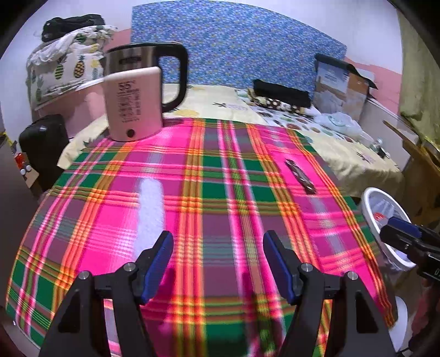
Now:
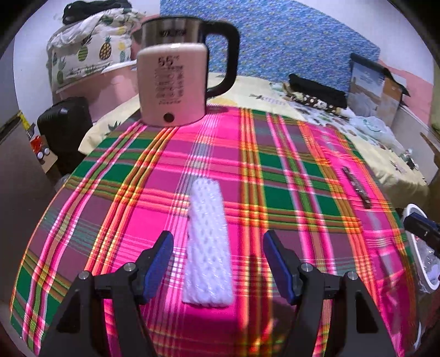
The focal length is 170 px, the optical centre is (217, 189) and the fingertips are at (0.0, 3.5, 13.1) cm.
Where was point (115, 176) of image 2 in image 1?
[88, 183]
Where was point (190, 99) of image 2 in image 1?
[147, 116]
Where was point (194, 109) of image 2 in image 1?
[151, 124]
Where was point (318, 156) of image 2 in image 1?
[261, 153]
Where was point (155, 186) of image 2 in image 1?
[118, 188]
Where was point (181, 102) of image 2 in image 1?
[139, 119]
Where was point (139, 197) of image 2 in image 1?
[106, 197]
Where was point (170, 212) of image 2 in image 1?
[128, 206]
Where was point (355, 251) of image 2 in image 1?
[291, 231]
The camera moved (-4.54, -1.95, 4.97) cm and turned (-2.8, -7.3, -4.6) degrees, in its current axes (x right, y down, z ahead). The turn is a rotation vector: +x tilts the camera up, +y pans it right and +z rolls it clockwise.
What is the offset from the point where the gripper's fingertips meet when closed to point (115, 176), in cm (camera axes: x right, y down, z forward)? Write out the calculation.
Match in image 1: (88, 183)
Lens distortion: too large to triangulate
Estimated depth ≈ 19.0 cm
Right of the camera ≈ -13.1 cm
Down from the camera ≈ -1.7 cm
From the fingertips = (right, down, depth) - fingertips = (-13.1, -1.7, 19.0) - (0.0, 3.5, 13.1) = (-13.1, -5.2, 5.9) cm
Would the fingertips close on that exact spot? no
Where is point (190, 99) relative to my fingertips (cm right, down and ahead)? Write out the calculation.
Match in image 1: (147, 116)
Lens distortion: too large to triangulate
Estimated depth ≈ 27.3 cm
Right of the camera ≈ -4.8 cm
Down from the camera ≈ -16.3 cm
From the fingertips = (right, down, depth) - fingertips = (-4.8, -16.3, 27.3) - (0.0, 3.5, 13.1) = (-4.8, -19.8, 14.2) cm
Would the fingertips close on that exact spot? no
